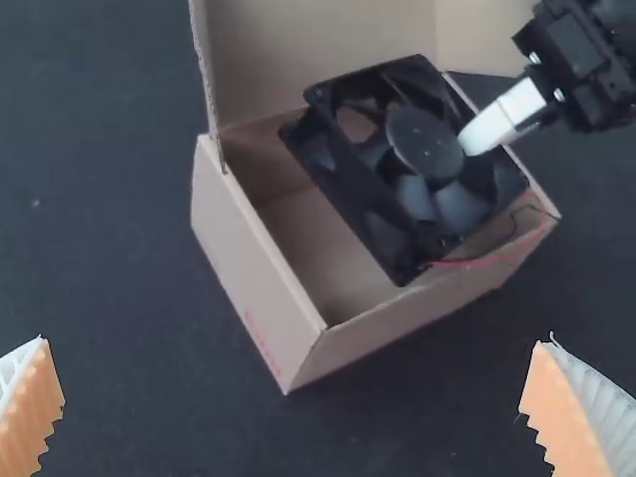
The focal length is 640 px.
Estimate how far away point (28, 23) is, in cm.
48.3
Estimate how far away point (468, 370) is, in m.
0.39
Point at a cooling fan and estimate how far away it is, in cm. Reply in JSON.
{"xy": [412, 167], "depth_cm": 27.2}
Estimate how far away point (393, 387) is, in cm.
37.4
